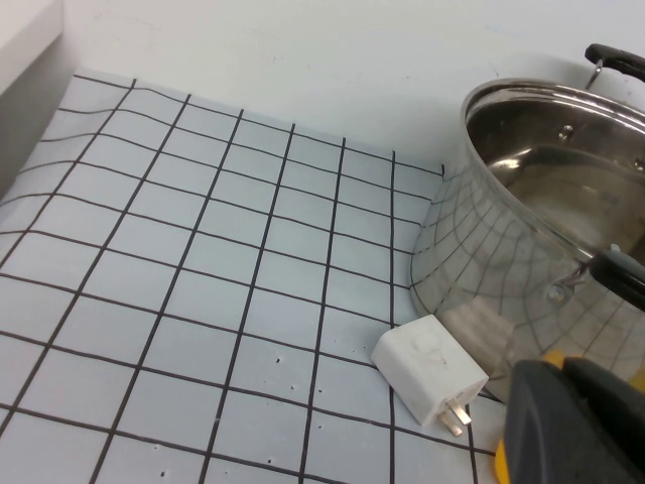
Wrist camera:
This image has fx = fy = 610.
Question: Width of the white charger plug please.
Answer: about 48 mm

Question: how long the white charger plug is?
Answer: about 71 mm

